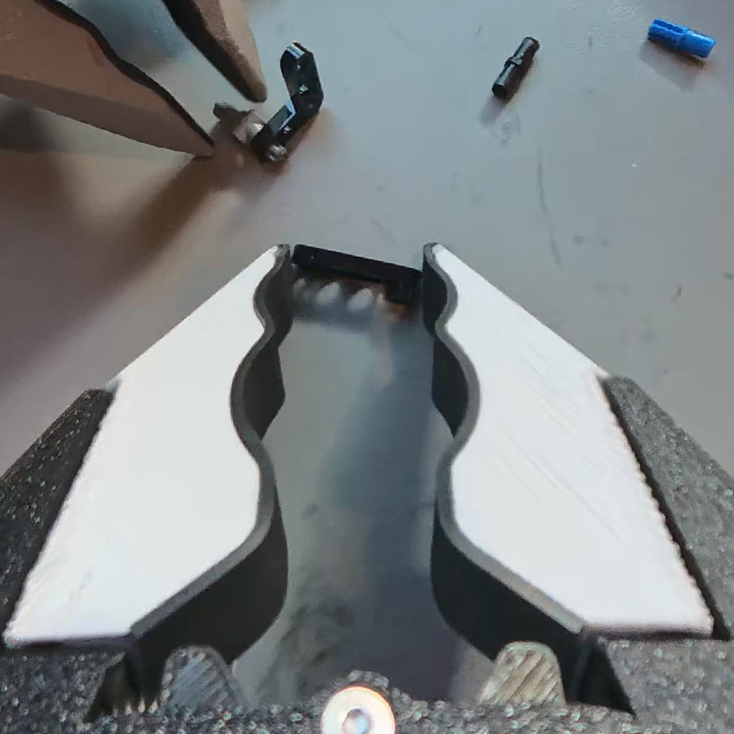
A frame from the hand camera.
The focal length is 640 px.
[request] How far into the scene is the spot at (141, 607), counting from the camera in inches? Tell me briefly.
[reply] Roughly 2.6 inches from the viewpoint.
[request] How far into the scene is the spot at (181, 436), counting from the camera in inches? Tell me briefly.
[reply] Roughly 3.4 inches from the viewpoint.
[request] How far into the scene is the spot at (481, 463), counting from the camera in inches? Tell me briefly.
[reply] Roughly 3.3 inches from the viewpoint.
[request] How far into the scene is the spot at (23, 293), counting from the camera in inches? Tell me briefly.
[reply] Roughly 6.3 inches from the viewpoint.
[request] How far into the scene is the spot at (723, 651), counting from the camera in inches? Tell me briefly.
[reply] Roughly 2.5 inches from the viewpoint.
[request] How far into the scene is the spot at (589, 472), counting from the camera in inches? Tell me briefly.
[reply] Roughly 3.2 inches from the viewpoint.
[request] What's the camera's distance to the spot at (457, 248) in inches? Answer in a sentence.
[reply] Its depth is about 6.1 inches.
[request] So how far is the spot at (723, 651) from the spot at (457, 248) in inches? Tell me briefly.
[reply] 4.2 inches or so.
